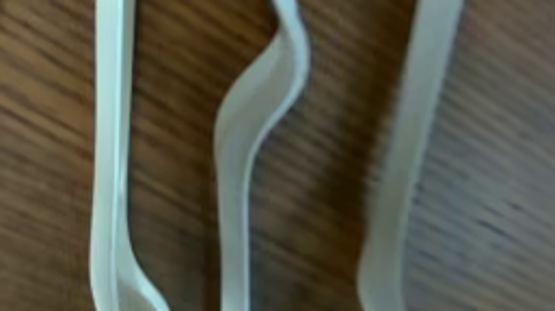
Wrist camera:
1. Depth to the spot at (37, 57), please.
11.6 centimetres.
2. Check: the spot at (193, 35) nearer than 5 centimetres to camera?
No.
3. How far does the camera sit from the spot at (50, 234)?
12.7 centimetres.
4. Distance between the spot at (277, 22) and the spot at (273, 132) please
2.1 centimetres.
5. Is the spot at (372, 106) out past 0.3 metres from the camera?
No.
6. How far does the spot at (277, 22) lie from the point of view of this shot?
12.8 centimetres.
